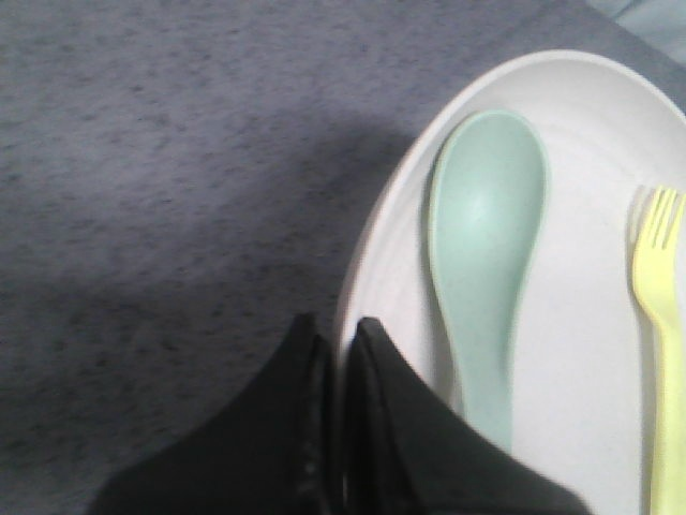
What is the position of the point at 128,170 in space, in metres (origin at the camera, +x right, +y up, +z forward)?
(-0.089, 0.026, 0.217)

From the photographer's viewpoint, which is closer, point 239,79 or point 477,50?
point 239,79

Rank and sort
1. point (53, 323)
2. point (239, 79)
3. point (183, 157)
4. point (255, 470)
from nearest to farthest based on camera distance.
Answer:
point (255, 470), point (53, 323), point (183, 157), point (239, 79)

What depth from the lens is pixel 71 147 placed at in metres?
0.209

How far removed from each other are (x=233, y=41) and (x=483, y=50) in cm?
19.9

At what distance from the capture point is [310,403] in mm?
81

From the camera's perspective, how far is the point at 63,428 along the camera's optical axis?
181 millimetres

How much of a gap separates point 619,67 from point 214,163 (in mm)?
166

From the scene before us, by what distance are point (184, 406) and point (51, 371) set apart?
1.91 inches

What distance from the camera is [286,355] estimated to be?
9.9 centimetres

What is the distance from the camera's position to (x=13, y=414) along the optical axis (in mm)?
174

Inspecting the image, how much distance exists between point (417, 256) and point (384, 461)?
4.14 inches

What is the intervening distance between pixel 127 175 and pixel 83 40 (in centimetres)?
6.2

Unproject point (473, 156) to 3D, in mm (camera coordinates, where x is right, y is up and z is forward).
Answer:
(44, 27, 181)

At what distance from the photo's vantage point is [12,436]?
17.3 centimetres

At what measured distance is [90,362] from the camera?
19.1 centimetres

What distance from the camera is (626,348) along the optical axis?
21.8 centimetres

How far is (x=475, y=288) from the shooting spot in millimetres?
186

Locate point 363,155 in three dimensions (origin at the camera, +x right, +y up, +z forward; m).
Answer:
(0.011, 0.043, 0.290)

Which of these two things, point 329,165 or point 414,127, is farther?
point 414,127

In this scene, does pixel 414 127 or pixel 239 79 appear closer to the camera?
pixel 239 79

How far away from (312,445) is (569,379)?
16.3 cm

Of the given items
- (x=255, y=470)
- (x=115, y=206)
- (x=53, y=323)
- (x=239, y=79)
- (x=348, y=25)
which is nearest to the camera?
(x=255, y=470)
